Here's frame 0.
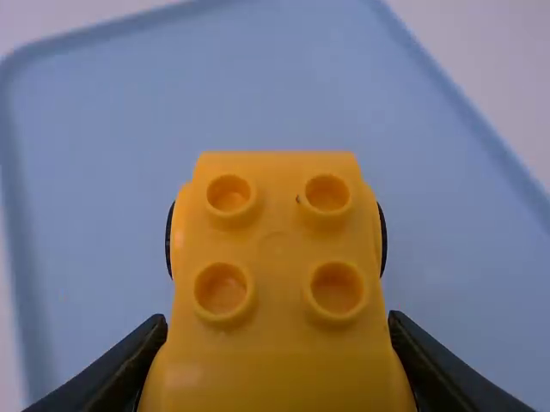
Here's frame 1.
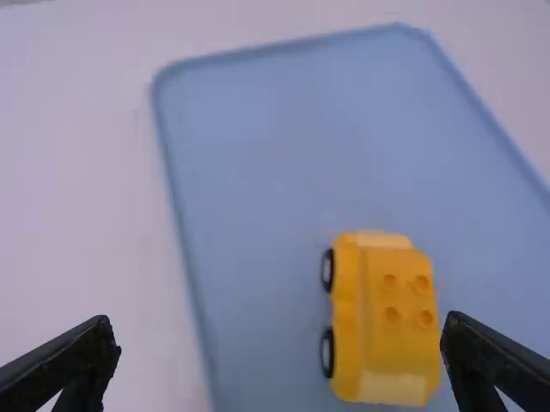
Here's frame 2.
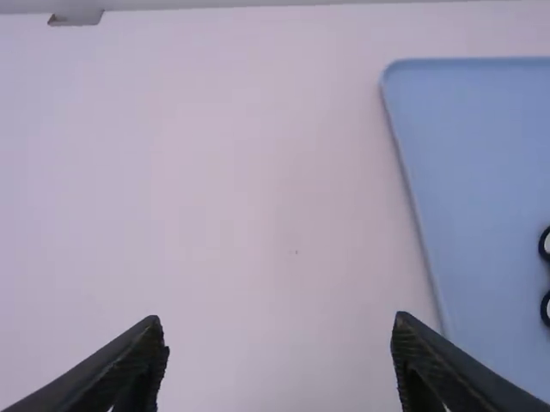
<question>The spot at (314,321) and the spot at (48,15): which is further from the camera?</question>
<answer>the spot at (48,15)</answer>
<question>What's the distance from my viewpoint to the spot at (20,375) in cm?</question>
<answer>20.9 cm</answer>
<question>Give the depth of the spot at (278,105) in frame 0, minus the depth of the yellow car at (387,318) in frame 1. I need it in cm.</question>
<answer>5.9 cm</answer>
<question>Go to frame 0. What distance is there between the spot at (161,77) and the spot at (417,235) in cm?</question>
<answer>18.9 cm</answer>
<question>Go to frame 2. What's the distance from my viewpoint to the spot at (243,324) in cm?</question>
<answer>22.3 cm</answer>
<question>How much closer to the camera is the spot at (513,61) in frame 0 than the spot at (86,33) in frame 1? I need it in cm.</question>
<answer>9.9 cm</answer>
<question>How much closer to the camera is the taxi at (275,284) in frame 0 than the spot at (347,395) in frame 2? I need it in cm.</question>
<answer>13.0 cm</answer>
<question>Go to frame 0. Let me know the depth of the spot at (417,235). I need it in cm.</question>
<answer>18.2 cm</answer>
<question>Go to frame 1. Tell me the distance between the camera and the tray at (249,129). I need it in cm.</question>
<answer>28.3 cm</answer>
